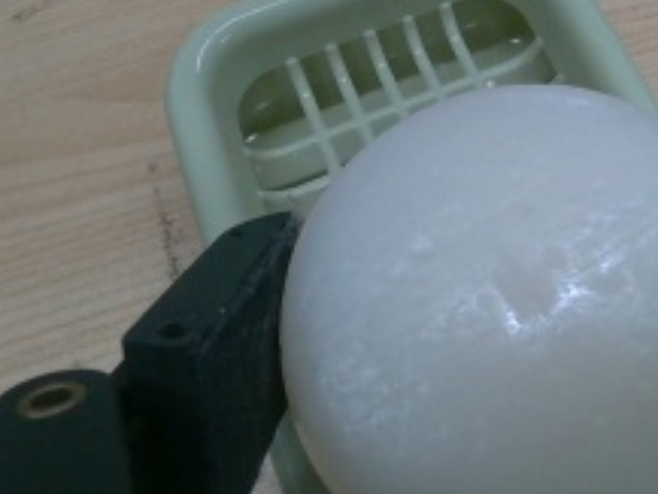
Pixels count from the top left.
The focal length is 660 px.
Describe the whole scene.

A large, smooth, whitish round object fills the right side of the view, with a dark gripper finger against its left side. Behind it is a pale green plastic tray with slots, resting on a light wood-grain surface.

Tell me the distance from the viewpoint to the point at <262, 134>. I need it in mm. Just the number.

143

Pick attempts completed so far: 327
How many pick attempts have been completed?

327 attempts

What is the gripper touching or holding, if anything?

A round, whitish object

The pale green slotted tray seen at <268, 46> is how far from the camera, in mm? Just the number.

133

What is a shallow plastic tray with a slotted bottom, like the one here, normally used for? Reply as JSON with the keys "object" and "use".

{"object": "slotted plastic tray", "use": "holding wet items such as soap while water drains away"}

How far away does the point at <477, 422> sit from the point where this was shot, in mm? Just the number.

66

